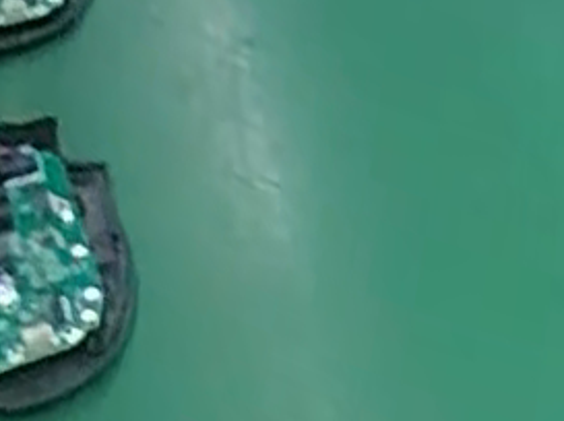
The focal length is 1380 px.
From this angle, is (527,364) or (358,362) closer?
(527,364)

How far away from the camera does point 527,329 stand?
4.643 ft

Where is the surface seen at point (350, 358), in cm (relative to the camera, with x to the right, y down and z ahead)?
(8.0, 17.3, 163.1)

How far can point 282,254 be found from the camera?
164.2cm

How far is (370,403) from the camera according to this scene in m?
1.627

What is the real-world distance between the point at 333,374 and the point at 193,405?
21.9 centimetres

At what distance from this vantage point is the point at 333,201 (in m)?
1.545

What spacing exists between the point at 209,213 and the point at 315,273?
6.14 inches

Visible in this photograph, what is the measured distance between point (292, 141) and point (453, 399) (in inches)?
13.33

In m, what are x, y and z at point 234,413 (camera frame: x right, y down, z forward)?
(-0.058, 0.252, 1.739)

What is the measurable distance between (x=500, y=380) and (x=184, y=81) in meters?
0.511

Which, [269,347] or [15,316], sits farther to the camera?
[269,347]

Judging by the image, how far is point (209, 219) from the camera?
168.5cm

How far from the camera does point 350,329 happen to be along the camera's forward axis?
5.311 ft

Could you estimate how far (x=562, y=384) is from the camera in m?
1.415

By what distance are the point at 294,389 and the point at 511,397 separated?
0.295m

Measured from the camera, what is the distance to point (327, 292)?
1.621 meters

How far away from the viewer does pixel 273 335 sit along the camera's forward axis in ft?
5.536

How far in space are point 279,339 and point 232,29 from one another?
387 millimetres

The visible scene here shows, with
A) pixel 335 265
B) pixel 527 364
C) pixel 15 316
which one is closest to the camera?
pixel 15 316

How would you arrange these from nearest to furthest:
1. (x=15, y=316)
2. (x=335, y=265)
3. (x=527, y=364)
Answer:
(x=15, y=316)
(x=527, y=364)
(x=335, y=265)

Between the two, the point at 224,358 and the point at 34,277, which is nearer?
the point at 34,277

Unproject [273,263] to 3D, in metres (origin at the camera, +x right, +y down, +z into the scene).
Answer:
(-0.010, 0.062, 1.654)
